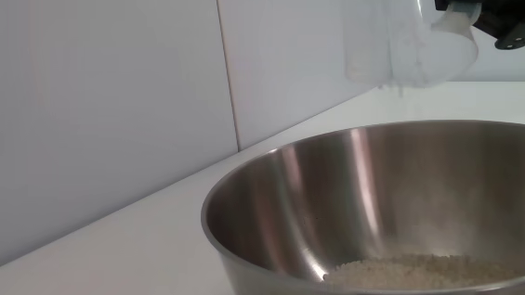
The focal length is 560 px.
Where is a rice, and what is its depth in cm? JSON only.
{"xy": [417, 273], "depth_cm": 36.5}
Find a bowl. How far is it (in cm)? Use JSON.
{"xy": [372, 184], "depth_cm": 39.5}
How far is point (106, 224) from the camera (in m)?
0.533
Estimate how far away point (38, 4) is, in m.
0.498
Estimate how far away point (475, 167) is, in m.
0.373
